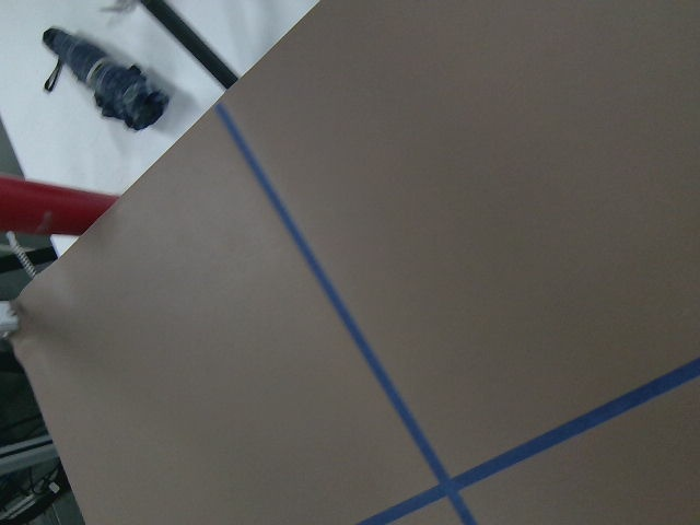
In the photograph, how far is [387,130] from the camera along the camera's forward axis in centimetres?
41.2

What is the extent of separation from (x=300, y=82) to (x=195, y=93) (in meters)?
0.292

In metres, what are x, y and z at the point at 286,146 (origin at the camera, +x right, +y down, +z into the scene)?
(-0.057, -0.106, 0.451)

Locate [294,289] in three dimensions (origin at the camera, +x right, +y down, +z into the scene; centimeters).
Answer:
(-4.9, 2.1, 44.4)

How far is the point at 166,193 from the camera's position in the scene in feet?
1.666

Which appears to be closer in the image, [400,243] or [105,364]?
[400,243]

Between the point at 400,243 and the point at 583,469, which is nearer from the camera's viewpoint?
the point at 583,469

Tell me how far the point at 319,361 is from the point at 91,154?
551mm

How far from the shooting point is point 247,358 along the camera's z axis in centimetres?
46.2

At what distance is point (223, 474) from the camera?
0.471 metres

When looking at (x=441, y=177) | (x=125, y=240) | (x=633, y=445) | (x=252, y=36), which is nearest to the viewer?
(x=633, y=445)

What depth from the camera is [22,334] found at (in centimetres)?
59.5

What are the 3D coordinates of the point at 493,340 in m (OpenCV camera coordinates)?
(0.105, 0.055, 0.374)

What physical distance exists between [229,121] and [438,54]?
0.663 ft

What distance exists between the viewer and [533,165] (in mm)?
365

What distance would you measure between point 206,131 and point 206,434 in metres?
0.288

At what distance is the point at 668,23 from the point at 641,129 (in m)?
0.071

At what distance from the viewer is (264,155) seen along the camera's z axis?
0.461 m

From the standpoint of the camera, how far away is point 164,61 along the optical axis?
70.5 centimetres

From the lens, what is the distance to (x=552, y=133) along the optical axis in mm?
360

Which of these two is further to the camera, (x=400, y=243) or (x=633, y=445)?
(x=400, y=243)

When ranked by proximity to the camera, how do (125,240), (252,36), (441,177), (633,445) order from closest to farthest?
(633,445) < (441,177) < (125,240) < (252,36)

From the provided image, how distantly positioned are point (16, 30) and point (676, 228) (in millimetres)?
1005
